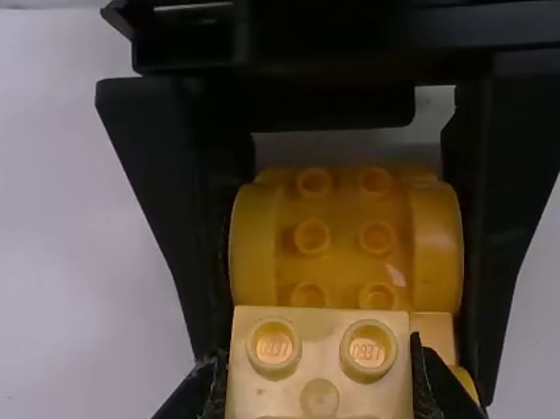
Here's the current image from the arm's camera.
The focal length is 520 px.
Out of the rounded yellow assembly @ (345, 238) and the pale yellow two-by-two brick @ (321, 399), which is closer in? pale yellow two-by-two brick
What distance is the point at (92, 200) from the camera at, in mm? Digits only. 172
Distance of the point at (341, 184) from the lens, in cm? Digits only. 13.0
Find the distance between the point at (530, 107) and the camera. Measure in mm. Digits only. 93
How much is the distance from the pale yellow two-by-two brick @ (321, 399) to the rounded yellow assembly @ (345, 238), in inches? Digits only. 1.8
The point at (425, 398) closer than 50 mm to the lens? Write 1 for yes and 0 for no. 0
